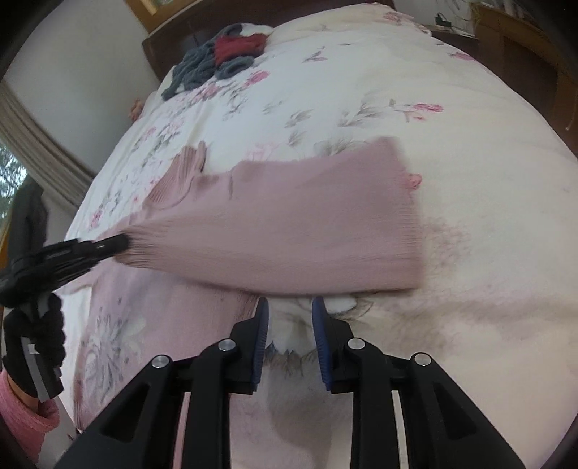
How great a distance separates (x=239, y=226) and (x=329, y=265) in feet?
0.334

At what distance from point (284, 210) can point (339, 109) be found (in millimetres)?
195

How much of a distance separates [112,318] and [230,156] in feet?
1.178

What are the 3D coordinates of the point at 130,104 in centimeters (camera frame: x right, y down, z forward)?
(-137.9, -122.4, 123.7)

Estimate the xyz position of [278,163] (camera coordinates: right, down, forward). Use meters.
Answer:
(-0.014, -0.106, 0.274)

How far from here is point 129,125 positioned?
1.288 meters

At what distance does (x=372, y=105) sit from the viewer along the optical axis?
0.844 feet

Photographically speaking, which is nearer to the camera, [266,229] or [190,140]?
[266,229]

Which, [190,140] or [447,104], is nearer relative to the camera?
[447,104]

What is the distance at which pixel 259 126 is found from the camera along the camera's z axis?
34.7 cm

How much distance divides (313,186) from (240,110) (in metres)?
0.370

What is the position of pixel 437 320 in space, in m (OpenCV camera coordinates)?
(0.106, 0.054, 0.126)

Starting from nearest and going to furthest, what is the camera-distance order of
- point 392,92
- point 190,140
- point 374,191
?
1. point 374,191
2. point 392,92
3. point 190,140

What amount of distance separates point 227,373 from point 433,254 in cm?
16.1

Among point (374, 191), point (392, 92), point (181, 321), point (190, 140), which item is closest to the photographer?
point (374, 191)

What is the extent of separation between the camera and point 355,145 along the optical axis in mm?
234

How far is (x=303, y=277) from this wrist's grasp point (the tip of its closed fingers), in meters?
0.048

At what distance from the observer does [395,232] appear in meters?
0.163

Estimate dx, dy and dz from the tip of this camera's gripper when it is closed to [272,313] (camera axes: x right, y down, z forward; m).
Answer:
(-0.015, 0.021, 0.050)

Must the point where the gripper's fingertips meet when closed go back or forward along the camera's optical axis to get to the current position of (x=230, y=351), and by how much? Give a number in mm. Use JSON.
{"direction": "back", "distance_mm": 56}

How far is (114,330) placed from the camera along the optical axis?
26.3 cm

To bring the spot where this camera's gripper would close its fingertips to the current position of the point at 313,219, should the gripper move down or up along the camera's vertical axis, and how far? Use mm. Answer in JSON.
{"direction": "up", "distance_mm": 60}

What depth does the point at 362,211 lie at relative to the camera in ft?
0.604

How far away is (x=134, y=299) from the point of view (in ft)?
0.914

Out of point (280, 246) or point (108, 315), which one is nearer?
point (280, 246)

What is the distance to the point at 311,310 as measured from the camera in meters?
0.168

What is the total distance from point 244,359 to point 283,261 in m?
0.117
